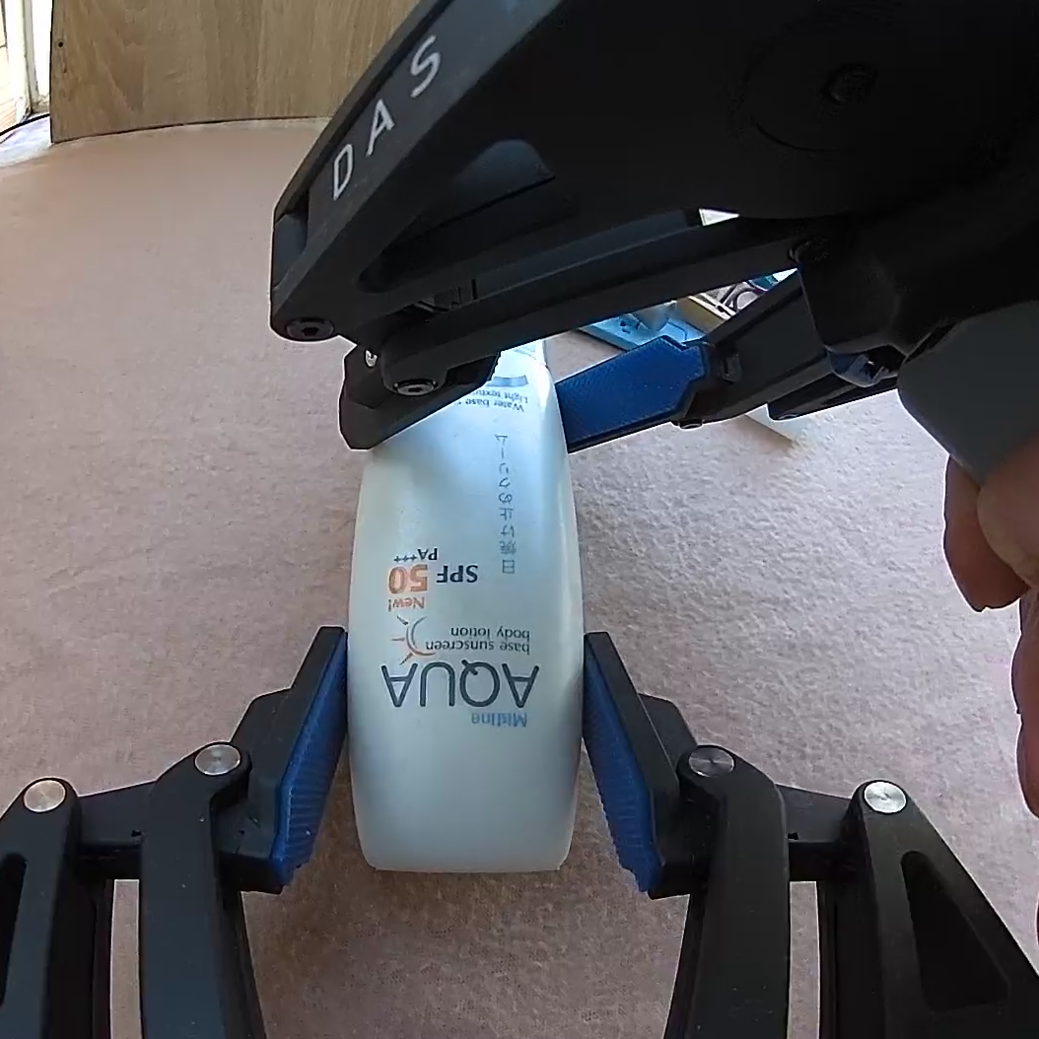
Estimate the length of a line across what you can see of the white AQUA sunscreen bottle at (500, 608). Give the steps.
Real size ≈ 4.3 cm
Endpoints: (350, 608), (582, 608)
Apparent size = 582 - 350 = 232 px
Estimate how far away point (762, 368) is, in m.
0.110
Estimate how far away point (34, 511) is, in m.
0.138
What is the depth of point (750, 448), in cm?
20.0
